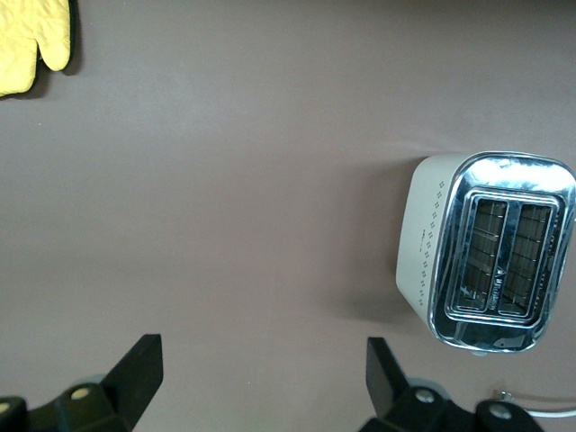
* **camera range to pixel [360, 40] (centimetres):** 55
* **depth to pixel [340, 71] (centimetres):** 56
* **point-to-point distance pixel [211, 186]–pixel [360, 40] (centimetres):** 34
